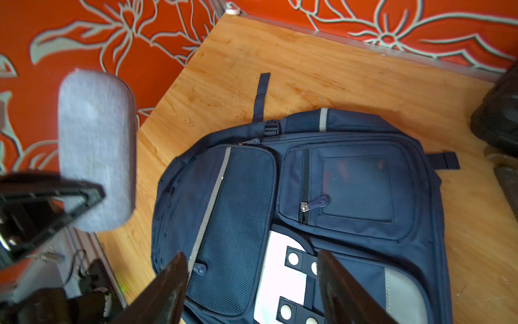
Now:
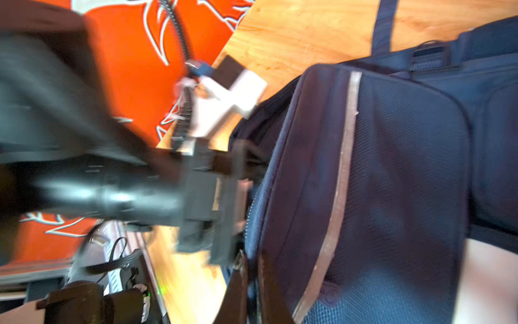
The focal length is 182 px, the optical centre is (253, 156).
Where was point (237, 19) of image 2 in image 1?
[186, 57]
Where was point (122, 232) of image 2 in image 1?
[78, 246]
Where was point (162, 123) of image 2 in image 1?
hidden
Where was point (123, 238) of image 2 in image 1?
[80, 251]
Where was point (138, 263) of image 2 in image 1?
[98, 270]
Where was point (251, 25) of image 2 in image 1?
[196, 66]
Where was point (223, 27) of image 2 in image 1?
[174, 63]
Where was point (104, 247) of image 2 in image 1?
[58, 263]
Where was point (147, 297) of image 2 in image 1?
[108, 296]
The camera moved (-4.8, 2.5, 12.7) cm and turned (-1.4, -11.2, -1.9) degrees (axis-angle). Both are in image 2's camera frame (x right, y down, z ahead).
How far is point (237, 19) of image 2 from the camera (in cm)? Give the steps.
In image 1: (186, 57)
Lens distortion: small, but non-square pixels can throw off triangulation
Depth ≈ 51.1 cm
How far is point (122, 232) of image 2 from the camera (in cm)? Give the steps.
In image 1: (78, 246)
Lens distortion: small, but non-square pixels can throw off triangulation
Depth ≈ 45.4 cm
